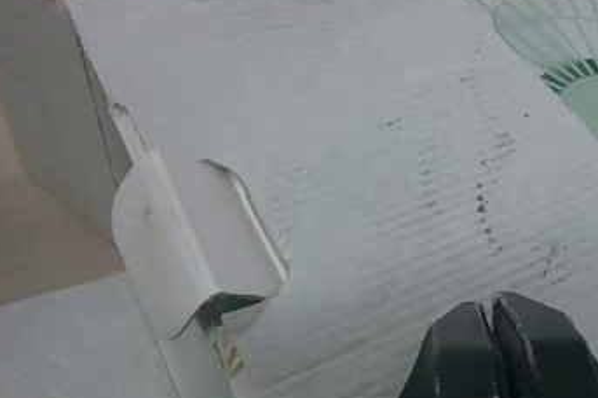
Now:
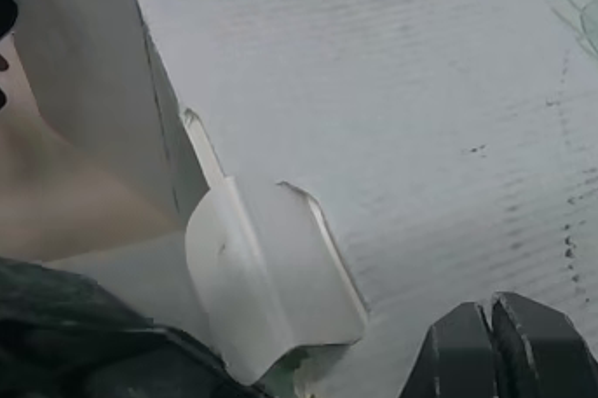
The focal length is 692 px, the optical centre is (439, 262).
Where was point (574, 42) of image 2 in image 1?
[486, 33]
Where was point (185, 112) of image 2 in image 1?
[114, 106]
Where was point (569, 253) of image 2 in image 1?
[481, 209]
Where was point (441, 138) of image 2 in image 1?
[359, 117]
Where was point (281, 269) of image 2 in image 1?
[201, 230]
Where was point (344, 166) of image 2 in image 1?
[264, 143]
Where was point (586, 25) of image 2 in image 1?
[499, 20]
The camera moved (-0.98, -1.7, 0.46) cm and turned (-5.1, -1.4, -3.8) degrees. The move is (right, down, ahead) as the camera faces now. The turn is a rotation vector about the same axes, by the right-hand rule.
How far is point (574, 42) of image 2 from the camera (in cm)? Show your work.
Match in image 1: (486, 33)
Lens distortion: small
Without the rotation = (486, 33) rotated by (5.1, 1.4, 3.8) degrees = (523, -34)
Disparity in y = -34 - 42 = -76 px
Pixels from centre = -34 - 262 = -296 px
Depth = (focal length * move down - pixels from centre * move ahead) / disparity = (692 * (-1.7) - (-296) * 0.46) / (-76) = (-1176.4 - (-136.16)) / (-76) = -1040.24 / (-76) = 13.7 cm
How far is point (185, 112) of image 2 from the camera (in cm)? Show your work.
Match in image 1: (114, 106)
Lens distortion: small
Without the rotation = (114, 106) rotated by (5.1, 1.4, 3.8) degrees = (140, 21)
Disparity in y = 21 - 112 = -91 px
Pixels from centre = 21 - 262 = -241 px
Depth = (focal length * move down - pixels from centre * move ahead) / disparity = (692 * (-1.7) - (-241) * 0.46) / (-91) = (-1176.4 - (-110.86)) / (-91) = -1065.54 / (-91) = 11.7 cm
